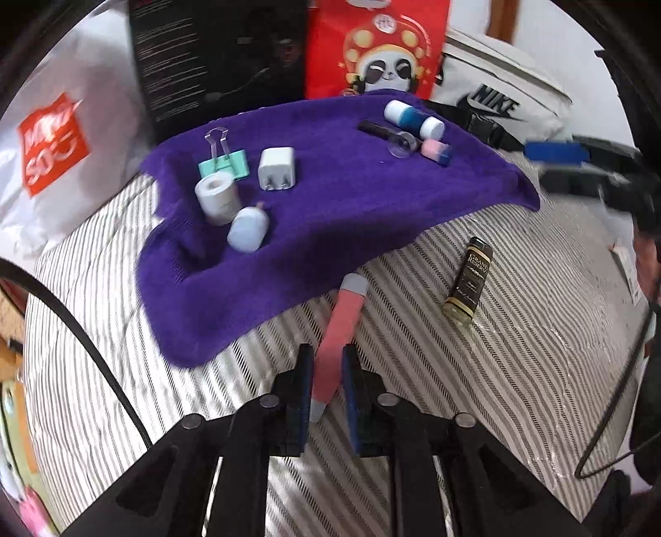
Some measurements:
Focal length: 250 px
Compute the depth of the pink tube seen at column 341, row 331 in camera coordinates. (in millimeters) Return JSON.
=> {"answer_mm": 124}
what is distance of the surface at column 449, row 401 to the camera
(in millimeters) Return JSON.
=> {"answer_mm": 121}
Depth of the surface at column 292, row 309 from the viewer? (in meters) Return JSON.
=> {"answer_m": 0.148}
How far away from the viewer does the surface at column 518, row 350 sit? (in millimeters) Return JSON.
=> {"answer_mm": 135}
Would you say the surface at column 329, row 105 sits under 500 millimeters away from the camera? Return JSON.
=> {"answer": true}
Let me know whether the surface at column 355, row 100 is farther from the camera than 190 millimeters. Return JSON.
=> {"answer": true}
